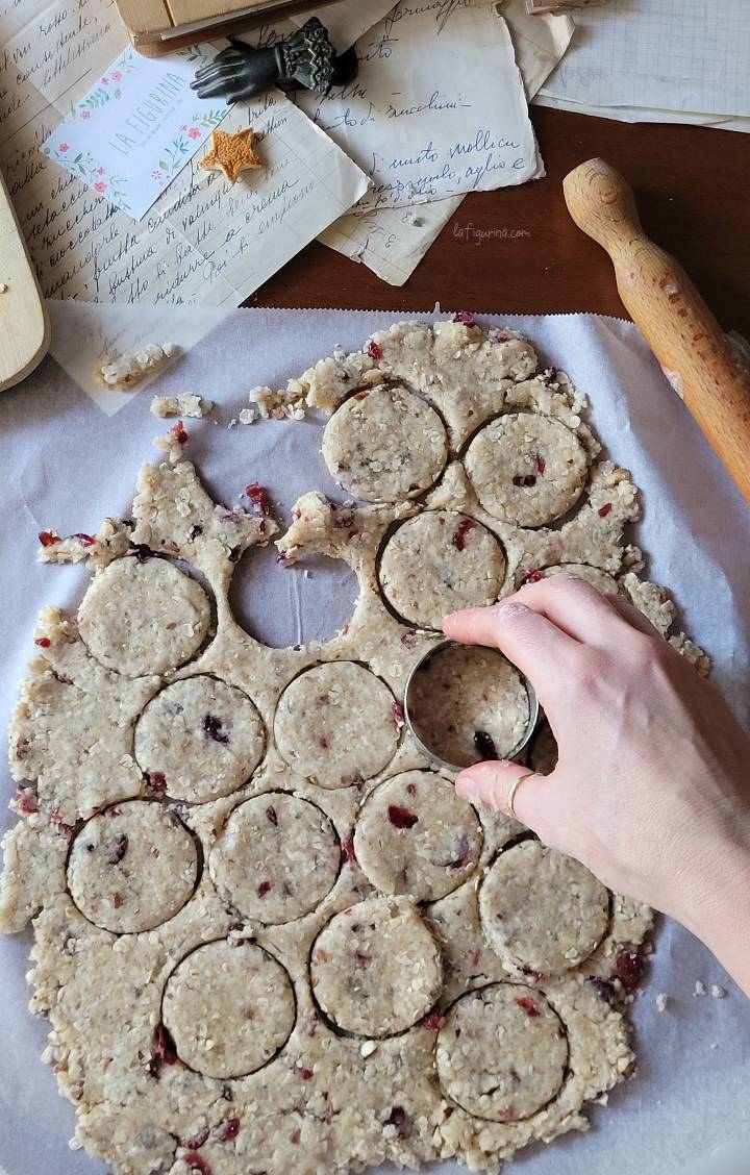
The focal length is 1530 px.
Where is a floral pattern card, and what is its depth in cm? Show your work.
Pixel: (135, 128)
Edges: (83, 180), (216, 51)
Size in the image = √((216 − 83)² + (180 − 51)²) = 185 px
Physical size ≈ 8.6 cm
Depth = focal length × physical size ÷ size in the image = 1530 × 8.6 ÷ 185 = 71.1 cm
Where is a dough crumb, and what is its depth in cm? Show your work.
Pixel: (135, 365)
Edges: (100, 379), (176, 348)
Size in the image = √((176 − 100)² + (379 − 348)²) = 82 px
Physical size ≈ 3.7 cm
Depth = focal length × physical size ÷ size in the image = 1530 × 3.7 ÷ 82 = 69.0 cm
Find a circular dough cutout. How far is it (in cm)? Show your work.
Pixel: (376, 967)
Edges: (364, 1035), (390, 898)
Size in the image = √((390 − 364)² + (1035 − 898)²) = 139 px
Physical size ≈ 5.9 cm
Depth = focal length × physical size ÷ size in the image = 1530 × 5.9 ÷ 139 = 64.9 cm
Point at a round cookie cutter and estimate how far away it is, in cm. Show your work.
Pixel: (410, 713)
Edges: (403, 691), (535, 727)
Size in the image = √((535 − 403)² + (727 − 691)²) = 137 px
Physical size ≈ 5.9 cm
Depth = focal length × physical size ÷ size in the image = 1530 × 5.9 ÷ 137 = 65.9 cm
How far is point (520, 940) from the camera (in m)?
0.652
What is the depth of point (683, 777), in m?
0.576
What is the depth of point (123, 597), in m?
0.674
